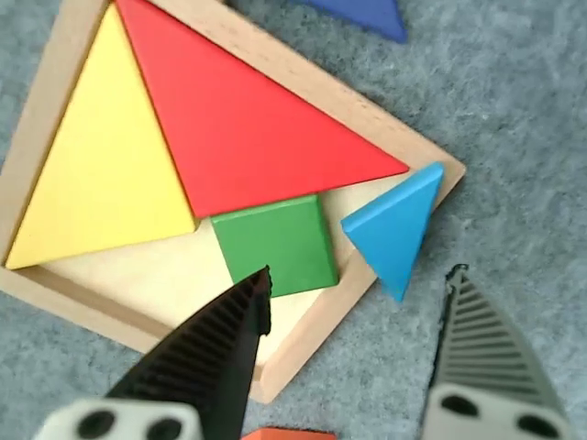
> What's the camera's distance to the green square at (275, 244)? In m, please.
Somewhere near 0.136 m.
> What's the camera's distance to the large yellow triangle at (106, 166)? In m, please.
Somewhere near 0.125 m.
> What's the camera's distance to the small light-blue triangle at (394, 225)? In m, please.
Somewhere near 0.123 m.
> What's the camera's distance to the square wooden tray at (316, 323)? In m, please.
Somewhere near 0.151 m.
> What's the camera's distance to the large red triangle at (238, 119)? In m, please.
Somewhere near 0.119 m.
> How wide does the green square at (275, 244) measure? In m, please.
Roughly 0.036 m.
